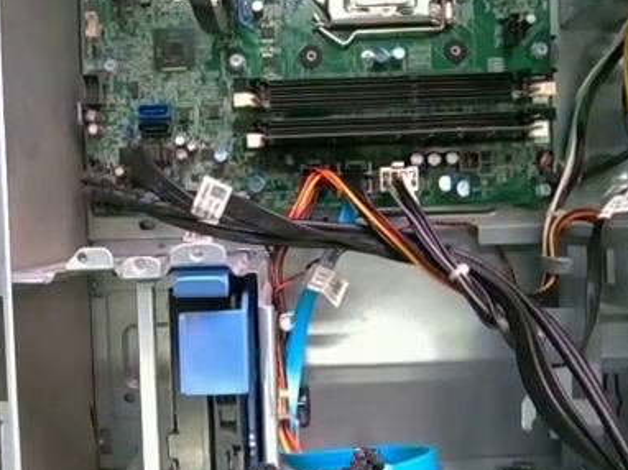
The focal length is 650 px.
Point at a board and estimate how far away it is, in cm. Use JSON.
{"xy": [160, 74], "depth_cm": 34.1}
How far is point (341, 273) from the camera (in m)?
0.36
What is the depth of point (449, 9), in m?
0.33
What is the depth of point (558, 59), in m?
0.35
